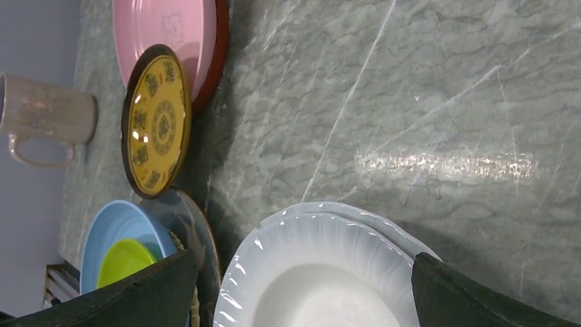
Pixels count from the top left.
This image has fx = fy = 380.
Tell me the distance from the viewpoint to the blue plate seen at (120, 220). Answer in a sentence.
In camera coordinates, the blue plate seen at (120, 220) has a depth of 39.3 centimeters.
Is the gold-patterned plate seen at (157, 113) within a radius of 20 centimeters around the gripper fingertips? True or false?
False
What left-right shift would put the TCP in line with the blue plate seen at (120, 220)? Answer in a sentence.
To be in line with the blue plate seen at (120, 220), the fingertips should slide 20.0 centimeters to the left.
